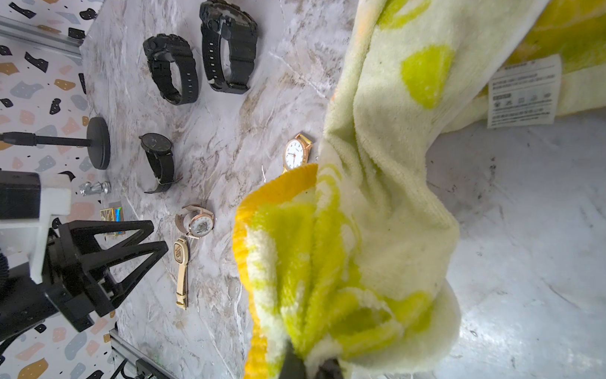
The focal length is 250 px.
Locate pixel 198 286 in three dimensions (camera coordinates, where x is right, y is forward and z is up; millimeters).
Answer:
(-160, 384, -139)

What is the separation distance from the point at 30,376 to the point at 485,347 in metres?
0.920

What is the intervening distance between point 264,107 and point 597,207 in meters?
0.261

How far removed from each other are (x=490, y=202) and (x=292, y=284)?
145mm

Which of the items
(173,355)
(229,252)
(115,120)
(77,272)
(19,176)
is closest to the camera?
(19,176)

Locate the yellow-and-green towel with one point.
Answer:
(383,172)

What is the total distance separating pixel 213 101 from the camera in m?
0.333

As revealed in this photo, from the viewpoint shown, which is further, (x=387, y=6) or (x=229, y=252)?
(x=229, y=252)

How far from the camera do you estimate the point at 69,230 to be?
27.6 cm

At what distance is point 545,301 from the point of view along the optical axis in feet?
0.459

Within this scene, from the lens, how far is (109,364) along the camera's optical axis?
0.694m

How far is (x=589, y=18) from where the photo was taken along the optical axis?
0.385 ft

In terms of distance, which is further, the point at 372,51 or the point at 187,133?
the point at 187,133

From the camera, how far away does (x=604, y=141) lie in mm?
124

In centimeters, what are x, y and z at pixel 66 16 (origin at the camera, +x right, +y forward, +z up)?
(-55.8, 62.5, 37.9)

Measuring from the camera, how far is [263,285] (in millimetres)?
81

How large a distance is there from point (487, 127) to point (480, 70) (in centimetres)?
3.9

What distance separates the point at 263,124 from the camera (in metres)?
0.277
